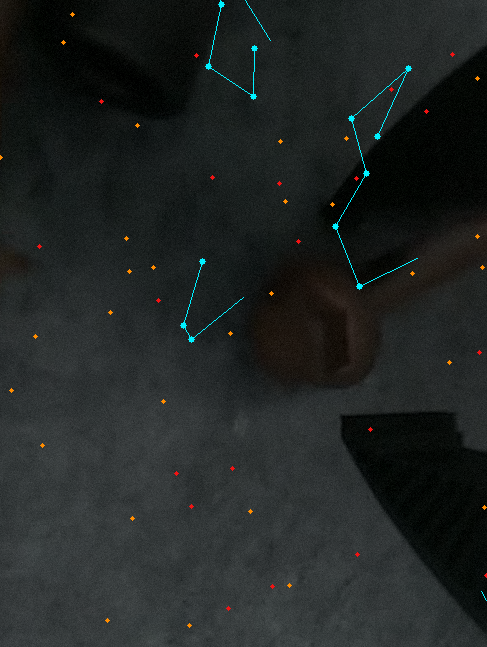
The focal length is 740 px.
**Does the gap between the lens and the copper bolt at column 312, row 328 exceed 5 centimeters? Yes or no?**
Yes.

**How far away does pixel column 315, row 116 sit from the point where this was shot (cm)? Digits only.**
11.4

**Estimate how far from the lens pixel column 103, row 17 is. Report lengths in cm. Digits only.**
7.5

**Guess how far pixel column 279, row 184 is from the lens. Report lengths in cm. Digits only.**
11.2

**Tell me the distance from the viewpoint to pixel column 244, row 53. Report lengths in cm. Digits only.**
10.3

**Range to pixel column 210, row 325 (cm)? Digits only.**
10.8

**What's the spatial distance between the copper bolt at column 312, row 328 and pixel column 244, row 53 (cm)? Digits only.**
3.8

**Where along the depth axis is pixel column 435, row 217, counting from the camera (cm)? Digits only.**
10.2

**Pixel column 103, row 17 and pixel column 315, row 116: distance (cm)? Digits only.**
4.6

